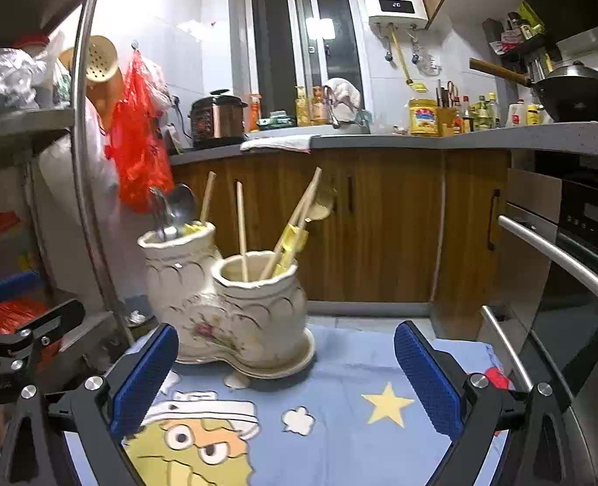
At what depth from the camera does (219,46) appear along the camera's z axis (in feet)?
4.19

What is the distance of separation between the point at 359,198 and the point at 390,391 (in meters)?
0.86

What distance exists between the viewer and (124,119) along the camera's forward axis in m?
0.67

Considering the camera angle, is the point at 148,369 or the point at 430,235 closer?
the point at 148,369

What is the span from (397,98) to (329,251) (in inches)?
38.54

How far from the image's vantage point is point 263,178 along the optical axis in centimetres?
106.2

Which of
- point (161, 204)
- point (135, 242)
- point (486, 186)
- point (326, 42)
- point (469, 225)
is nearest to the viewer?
point (161, 204)

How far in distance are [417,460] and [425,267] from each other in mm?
1004

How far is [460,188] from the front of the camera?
756 mm

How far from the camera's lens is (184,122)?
1.24m

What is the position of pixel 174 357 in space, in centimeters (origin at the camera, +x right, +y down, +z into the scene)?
(-5.4, 5.0, 10.0)

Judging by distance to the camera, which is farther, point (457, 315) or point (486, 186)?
point (457, 315)

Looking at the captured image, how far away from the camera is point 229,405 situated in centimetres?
22.3

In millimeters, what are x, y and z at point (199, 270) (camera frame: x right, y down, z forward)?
(-94, 25, 242)

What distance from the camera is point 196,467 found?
15.0cm

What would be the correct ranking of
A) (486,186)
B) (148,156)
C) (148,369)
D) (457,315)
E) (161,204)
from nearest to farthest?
(148,369) → (161,204) → (486,186) → (457,315) → (148,156)

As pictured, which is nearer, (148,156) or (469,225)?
(469,225)

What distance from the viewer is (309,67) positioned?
150.6 cm

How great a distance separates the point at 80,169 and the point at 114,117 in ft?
1.32

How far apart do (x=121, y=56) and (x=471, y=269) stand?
150.3 cm

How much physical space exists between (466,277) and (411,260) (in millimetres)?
348

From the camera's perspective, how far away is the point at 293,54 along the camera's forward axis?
1.49m

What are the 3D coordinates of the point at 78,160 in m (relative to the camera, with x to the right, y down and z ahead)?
(-0.423, -0.166, 0.372)
